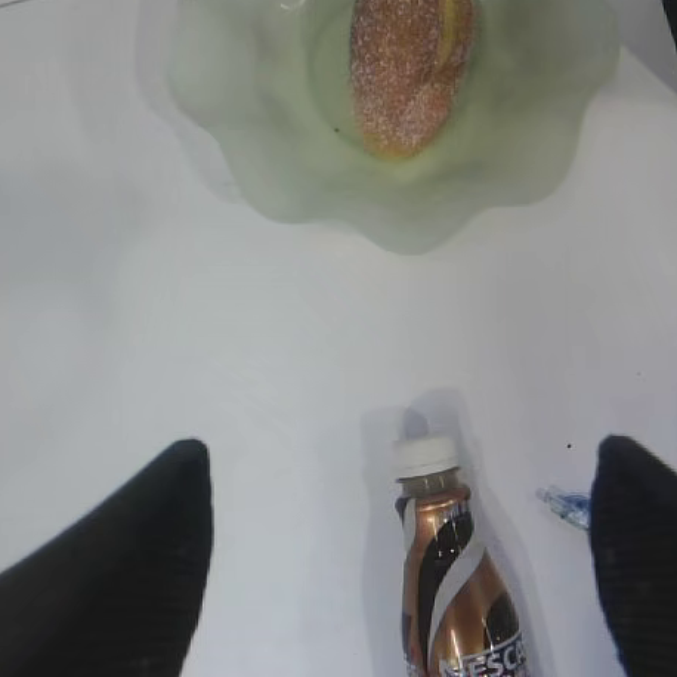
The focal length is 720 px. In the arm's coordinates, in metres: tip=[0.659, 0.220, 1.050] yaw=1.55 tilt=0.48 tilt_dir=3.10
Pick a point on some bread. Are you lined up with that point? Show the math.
Bread: at (411, 25)
Going straight down, the gripper lands at: (387, 412)
Error right in the picture ≈ 0.008 m
Error up in the picture ≈ 0.183 m
Picture right, in the arm's axes = (cos(yaw), sin(yaw)) = (cos(1.55), sin(1.55)) = (0.021, 1.000)
Picture up, in the arm's axes = (-sin(yaw), cos(yaw)) = (-1.000, 0.021)
Move = error right × picture right + error up × picture up = 0.008 × (0.021, 1.000) + 0.183 × (-1.000, 0.021) = (-0.183, 0.012) m
Goal = tip + move = (0.659, 0.220) + (-0.183, 0.012) = (0.476, 0.232) m
Distance to move = √((-0.183)² + 0.012²) = 0.183 m
Lined up (within 0.02 m)? 0.183 ≥ 0.02, so no
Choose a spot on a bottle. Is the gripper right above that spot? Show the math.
Bottle: at (461, 631)
Going straight down, the gripper lands at: (387, 412)
Error right in the picture ≈ 0.034 m
Error up in the picture ≈ -0.094 m
Picture right, in the arm's axes = (cos(yaw), sin(yaw)) = (cos(1.55), sin(1.55)) = (0.021, 1.000)
Picture up, in the arm's axes = (-sin(yaw), cos(yaw)) = (-1.000, 0.021)
Move = error right × picture right + error up × picture up = 0.034 × (0.021, 1.000) + (-0.094) × (-1.000, 0.021) = (0.095, 0.032) m
Goal = tip + move = (0.659, 0.220) + (0.095, 0.032) = (0.754, 0.252) m
Distance to move = √(0.095² + 0.032²) = 0.100 m
Lined up (within 0.02 m)? 0.100 ≥ 0.02, so no
